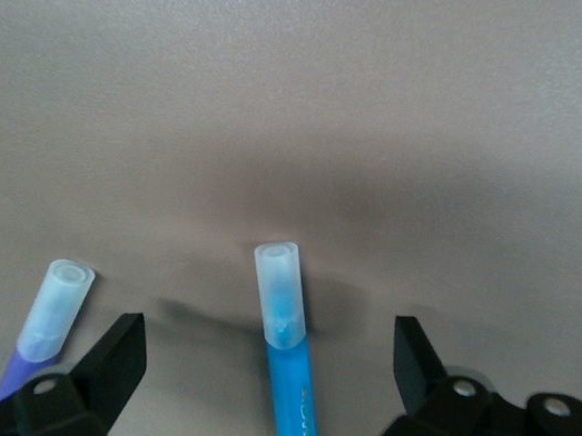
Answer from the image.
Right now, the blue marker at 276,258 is 3.1cm from the gripper tips.
